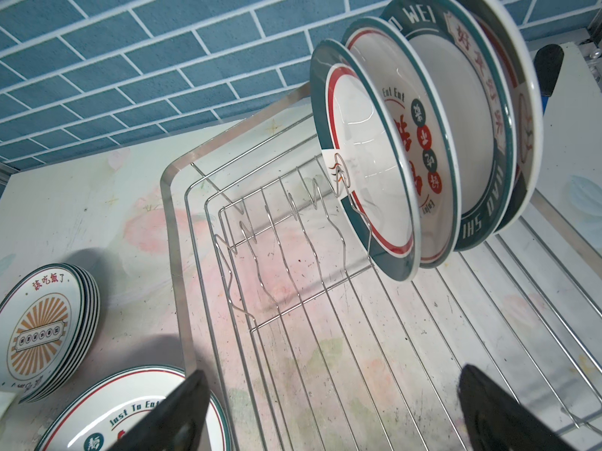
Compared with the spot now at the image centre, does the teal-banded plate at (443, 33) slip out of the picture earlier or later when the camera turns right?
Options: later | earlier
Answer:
later
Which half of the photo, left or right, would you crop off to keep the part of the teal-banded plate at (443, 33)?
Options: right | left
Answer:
left
